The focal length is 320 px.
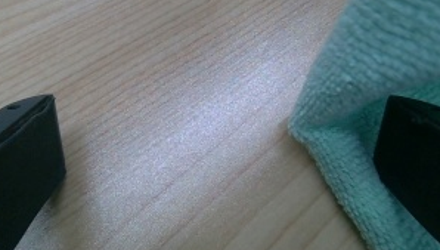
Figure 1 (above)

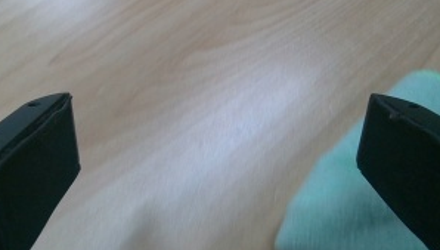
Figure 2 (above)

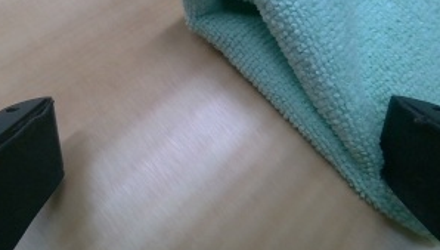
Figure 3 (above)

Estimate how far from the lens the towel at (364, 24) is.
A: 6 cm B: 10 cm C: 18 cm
B
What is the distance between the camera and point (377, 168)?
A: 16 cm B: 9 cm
B
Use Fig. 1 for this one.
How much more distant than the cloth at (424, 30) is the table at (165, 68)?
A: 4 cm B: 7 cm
A
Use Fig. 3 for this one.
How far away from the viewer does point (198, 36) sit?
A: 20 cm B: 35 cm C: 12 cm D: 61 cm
C
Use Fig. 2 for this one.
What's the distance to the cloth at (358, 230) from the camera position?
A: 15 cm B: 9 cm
A
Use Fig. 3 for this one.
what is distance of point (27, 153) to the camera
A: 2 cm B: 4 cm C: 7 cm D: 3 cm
C
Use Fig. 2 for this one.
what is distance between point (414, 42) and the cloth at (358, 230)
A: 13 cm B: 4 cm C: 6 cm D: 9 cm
A
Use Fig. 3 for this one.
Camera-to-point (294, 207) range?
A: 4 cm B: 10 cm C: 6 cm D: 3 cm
B
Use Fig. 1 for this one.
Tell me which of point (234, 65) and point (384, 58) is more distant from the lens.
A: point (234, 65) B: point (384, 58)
A
